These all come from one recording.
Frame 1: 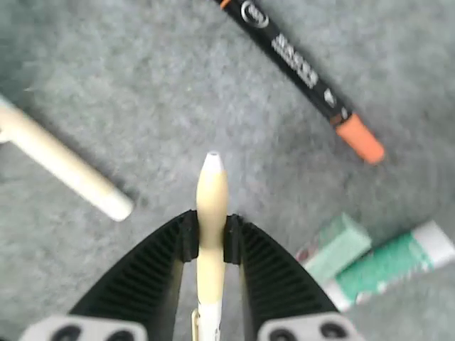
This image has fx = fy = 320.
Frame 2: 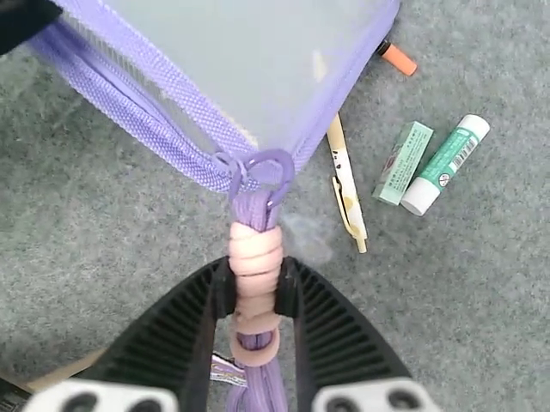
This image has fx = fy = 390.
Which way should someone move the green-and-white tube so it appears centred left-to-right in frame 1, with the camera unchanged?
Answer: left
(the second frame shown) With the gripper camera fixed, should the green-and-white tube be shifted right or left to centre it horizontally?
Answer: left
